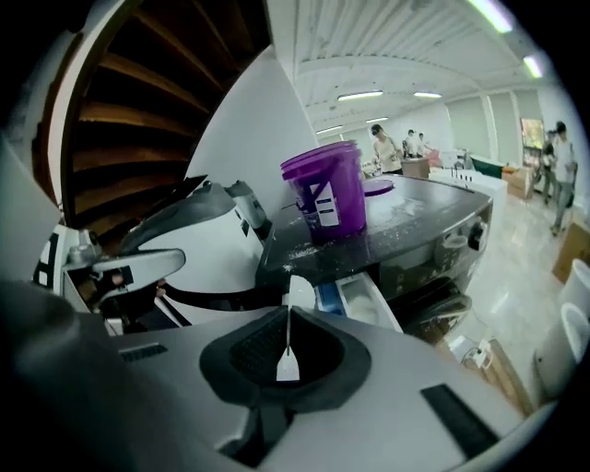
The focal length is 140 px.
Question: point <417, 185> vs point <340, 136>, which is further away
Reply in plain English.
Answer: point <340, 136>

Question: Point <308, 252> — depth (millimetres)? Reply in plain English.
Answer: About 259 mm from the camera.

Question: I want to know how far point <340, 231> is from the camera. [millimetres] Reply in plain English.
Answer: It's roughly 258 mm from the lens.

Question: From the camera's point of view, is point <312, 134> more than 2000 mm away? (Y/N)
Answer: N

